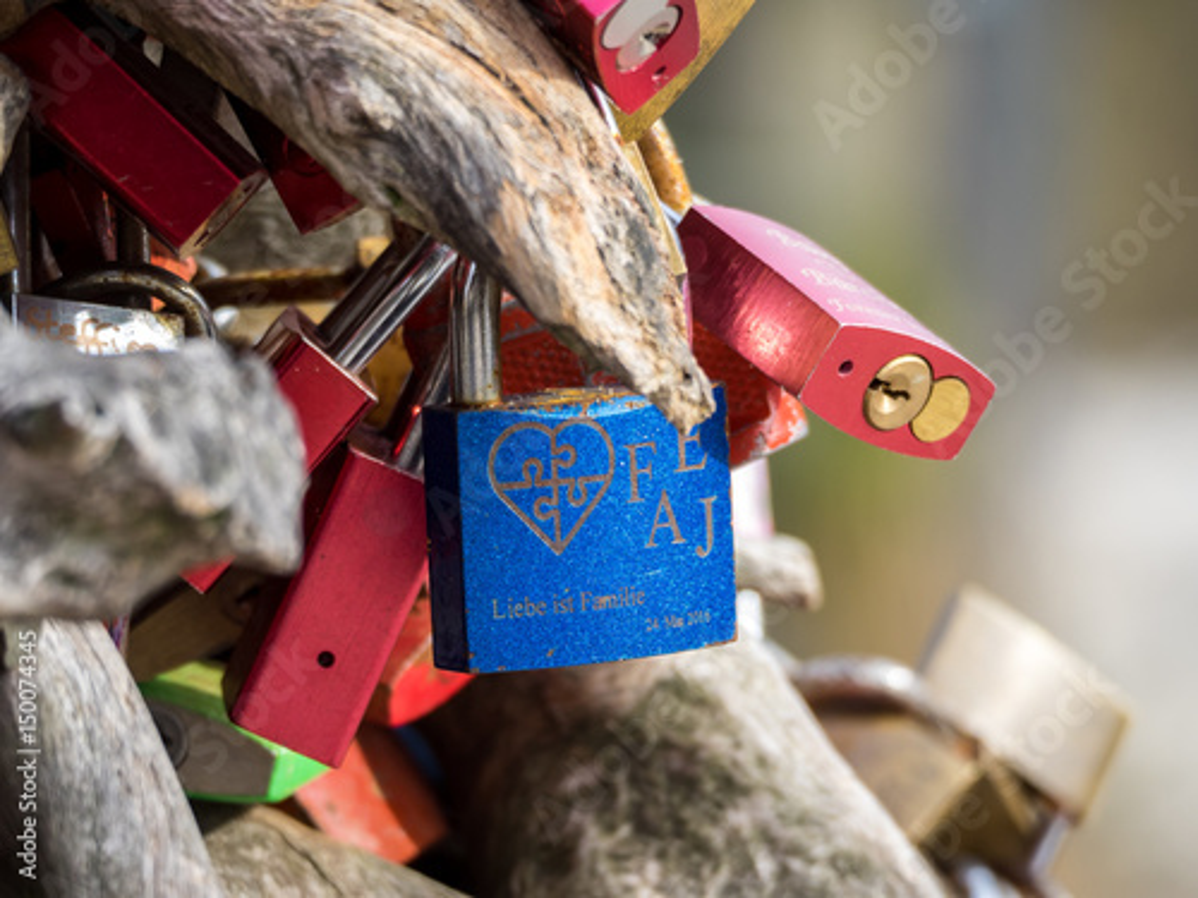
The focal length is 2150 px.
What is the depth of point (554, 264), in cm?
20.9
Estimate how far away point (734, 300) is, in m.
0.265
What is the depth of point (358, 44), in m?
0.213
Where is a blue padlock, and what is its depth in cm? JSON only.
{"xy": [571, 518], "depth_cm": 25.2}
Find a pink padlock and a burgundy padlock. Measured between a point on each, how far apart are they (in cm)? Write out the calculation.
Pink padlock: pixel (830, 336), depth ≈ 25.9 cm
Burgundy padlock: pixel (341, 595), depth ≈ 26.4 cm
Difference across the image ≈ 6.7 cm
Depth difference = 26.4 - 25.9 = 0.5 cm
Distance = √(difference across the image² + depth difference²) = √(6.7² + 0.5²) = 6.7 cm
